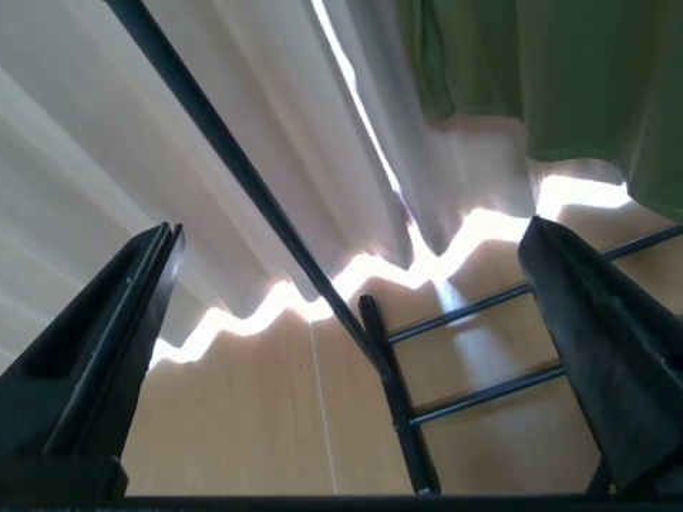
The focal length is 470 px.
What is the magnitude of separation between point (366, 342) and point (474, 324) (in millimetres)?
272

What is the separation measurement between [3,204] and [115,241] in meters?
0.197

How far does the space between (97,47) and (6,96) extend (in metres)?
0.146

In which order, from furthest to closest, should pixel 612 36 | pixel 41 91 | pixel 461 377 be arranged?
pixel 461 377, pixel 41 91, pixel 612 36

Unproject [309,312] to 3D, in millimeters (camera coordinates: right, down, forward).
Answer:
(-78, 126, 1051)

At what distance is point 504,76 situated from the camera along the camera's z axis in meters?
0.560

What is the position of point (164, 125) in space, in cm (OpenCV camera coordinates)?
(-28.1, -20.5, 70.7)

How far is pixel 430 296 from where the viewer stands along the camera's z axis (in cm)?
95.7

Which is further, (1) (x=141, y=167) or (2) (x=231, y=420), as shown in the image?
(2) (x=231, y=420)

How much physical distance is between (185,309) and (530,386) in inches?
29.20

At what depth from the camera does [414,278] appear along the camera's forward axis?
0.991m

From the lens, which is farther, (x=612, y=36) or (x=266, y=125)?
(x=266, y=125)

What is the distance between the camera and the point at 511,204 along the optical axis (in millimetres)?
926

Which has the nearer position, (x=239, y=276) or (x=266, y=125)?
(x=266, y=125)

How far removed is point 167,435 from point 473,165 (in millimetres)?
867

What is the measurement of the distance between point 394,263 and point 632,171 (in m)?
0.550

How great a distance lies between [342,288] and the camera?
1.037 meters

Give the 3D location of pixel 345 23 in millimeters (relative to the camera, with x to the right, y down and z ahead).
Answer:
(2, -295, 582)

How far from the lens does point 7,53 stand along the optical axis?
1.819ft

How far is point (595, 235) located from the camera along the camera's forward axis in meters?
0.900

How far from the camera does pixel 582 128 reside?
0.476 m

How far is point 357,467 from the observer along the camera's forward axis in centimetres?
82.8

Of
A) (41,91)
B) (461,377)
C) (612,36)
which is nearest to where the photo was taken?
(612,36)
